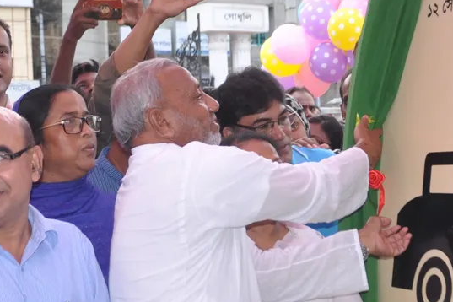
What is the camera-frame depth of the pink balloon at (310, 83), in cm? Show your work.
Edges: (297, 71), (325, 93)
Actual size across the view ≈ 30.6 cm
Size in the image = √((325 - 297)² + (93 - 71)²) = 36 px
Focal length ≈ 910 px
Distance = focal length · actual size / size in the image = 910 · 30.6 / 36 = 773.5 cm
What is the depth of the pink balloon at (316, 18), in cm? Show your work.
Edges: (318, 0), (318, 41)
Actual size across the view ≈ 33.1 cm
Size in the image = 41 - 0 = 41 px
Distance = focal length · actual size / size in the image = 910 · 33.1 / 41 = 734.7 cm
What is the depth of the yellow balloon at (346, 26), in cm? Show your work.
Edges: (345, 7), (345, 51)
Actual size across the view ≈ 31.5 cm
Size in the image = 51 - 7 = 44 px
Distance = focal length · actual size / size in the image = 910 · 31.5 / 44 = 651.5 cm
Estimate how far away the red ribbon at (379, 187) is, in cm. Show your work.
Edges: (377, 169), (377, 214)
Actual size across the view ≈ 15.5 cm
Size in the image = 214 - 169 = 45 px
Distance = focal length · actual size / size in the image = 910 · 15.5 / 45 = 313.4 cm
